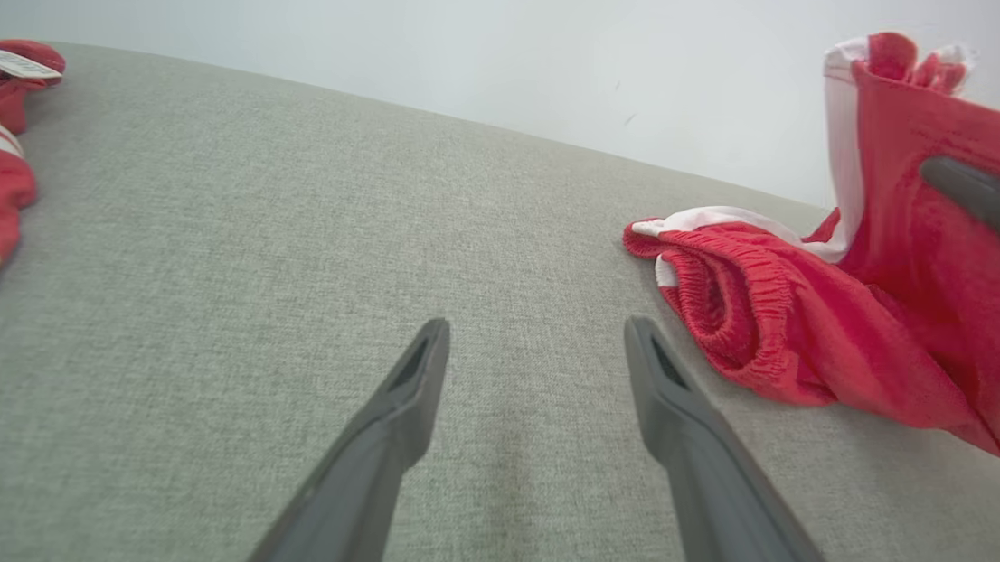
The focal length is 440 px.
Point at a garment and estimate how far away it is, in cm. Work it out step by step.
Location: (887, 315)
Edges: (810, 405), (919, 62)
Size in pixels = sqrt((919 - 810)^2 + (405 - 62)^2) = 360 px
True size ≈ 15.8 cm
Distance from the camera = focal length * true size / size in pixels = 440 * 15.8 / 360 = 19.3 cm
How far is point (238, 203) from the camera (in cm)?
19.4
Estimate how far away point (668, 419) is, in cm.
7.8
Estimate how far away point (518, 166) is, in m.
0.307
